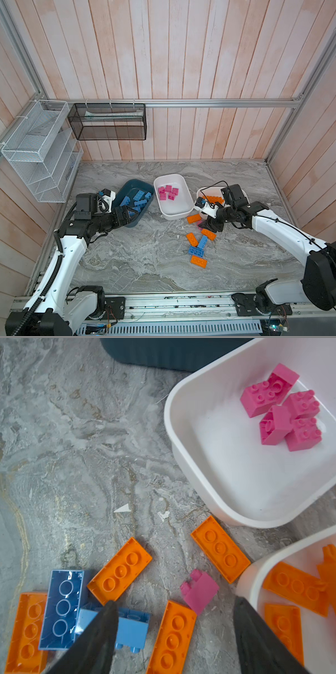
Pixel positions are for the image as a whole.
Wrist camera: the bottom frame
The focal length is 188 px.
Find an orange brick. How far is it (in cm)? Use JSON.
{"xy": [172, 637], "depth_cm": 18.6}
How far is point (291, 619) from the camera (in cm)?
19.0
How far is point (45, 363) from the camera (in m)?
0.271
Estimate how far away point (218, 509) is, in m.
0.170
